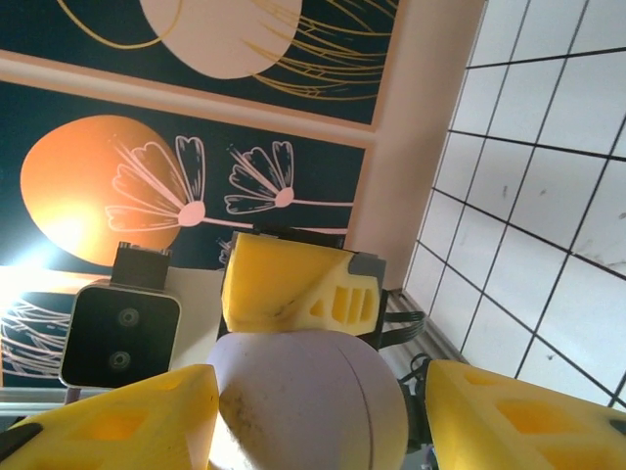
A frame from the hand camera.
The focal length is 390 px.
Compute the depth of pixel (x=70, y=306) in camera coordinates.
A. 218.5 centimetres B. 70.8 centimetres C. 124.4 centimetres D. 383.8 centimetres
B
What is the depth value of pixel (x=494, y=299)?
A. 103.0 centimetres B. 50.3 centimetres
B
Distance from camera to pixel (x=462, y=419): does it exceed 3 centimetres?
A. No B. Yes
B
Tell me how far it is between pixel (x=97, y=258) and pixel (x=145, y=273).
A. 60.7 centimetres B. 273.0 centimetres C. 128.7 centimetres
A
